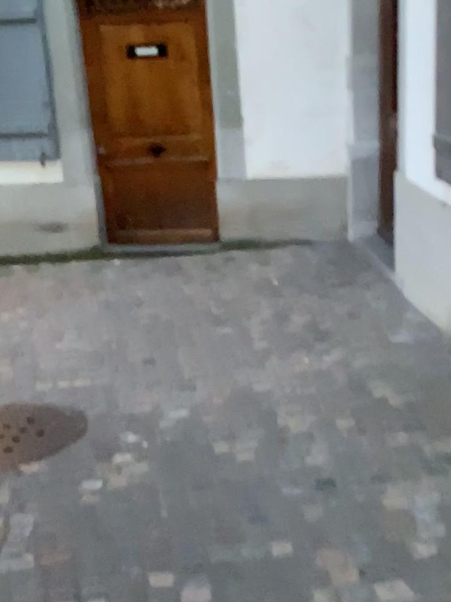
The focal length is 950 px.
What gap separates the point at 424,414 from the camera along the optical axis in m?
3.78

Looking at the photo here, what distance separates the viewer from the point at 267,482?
3.31m

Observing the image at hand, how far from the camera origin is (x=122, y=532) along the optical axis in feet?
10.1

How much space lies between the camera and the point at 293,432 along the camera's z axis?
3726 mm

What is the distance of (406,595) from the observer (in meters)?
2.52

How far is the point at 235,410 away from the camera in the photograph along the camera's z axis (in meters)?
4.02

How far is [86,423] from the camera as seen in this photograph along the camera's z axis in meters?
4.06

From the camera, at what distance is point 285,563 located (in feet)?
9.02
